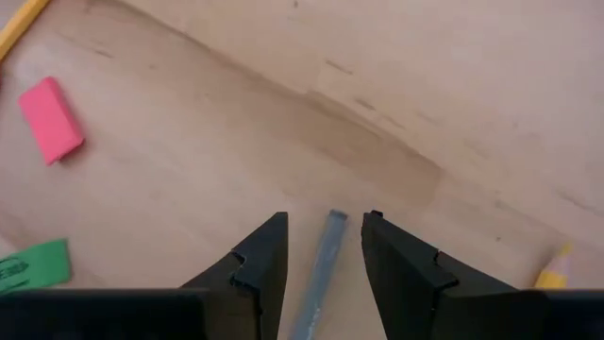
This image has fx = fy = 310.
Could the gripper sweep through the whole right half of the photo and hit the pink eraser at column 50, row 119?
[A] no
[B] yes
Answer: [A]
To correct an aim that landed on the green eraser at column 30, row 266 when the grey crayon at column 322, row 269 was the target, which way in the image should it move, right or left?
[A] left
[B] right
Answer: [B]
Reading the scene left to right like a line of text, which comes first, the green eraser at column 30, row 266 or the grey crayon at column 322, row 269?
[A] the grey crayon
[B] the green eraser
Answer: [B]
Calling sorted(objects, key=lambda o: o.y) on pixel coordinates with y pointing down, which is last, the pink eraser at column 50, row 119 or the grey crayon at column 322, row 269?
[A] the grey crayon
[B] the pink eraser
Answer: [A]
Which direction, left or right, do you sweep the pink eraser at column 50, row 119 to get it farther from the gripper, as the camera sees it?
[A] right
[B] left
Answer: [B]
Suppose you tipped the photo onto its side so its top edge faced right. Which of the pink eraser at column 50, row 119 or the green eraser at column 30, row 266 would sit nearer the right edge?
[A] the pink eraser
[B] the green eraser
Answer: [A]
